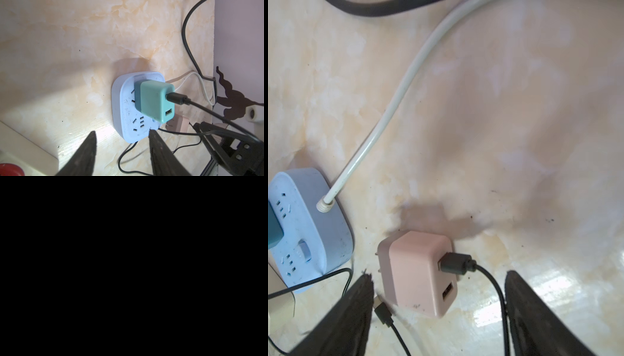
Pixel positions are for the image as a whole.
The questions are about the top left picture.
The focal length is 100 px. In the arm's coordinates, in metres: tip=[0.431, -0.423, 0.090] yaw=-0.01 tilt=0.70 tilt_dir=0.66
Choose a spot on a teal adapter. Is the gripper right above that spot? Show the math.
Teal adapter: pixel (154, 101)
Going straight down, the gripper lands at: (94, 113)
Gap right in the image ~ 0.047 m
Gap up in the image ~ 0.025 m
Image right, in the arm's axes = (cos(yaw), sin(yaw)) = (cos(-0.01), sin(-0.01)) = (1.000, -0.010)
Image up, in the arm's axes = (-sin(yaw), cos(yaw)) = (0.010, 1.000)
Move = gap right * image right + gap up * image up = 0.047 * (1.000, -0.010) + 0.025 * (0.010, 1.000) = (0.047, 0.025) m
Goal = tip + move = (0.431, -0.423) + (0.047, 0.025) = (0.478, -0.398) m
Length of the move = sqrt(0.047**2 + 0.025**2) = 0.053 m
Lined up (within 0.02 m)? 0.053 >= 0.02, so no
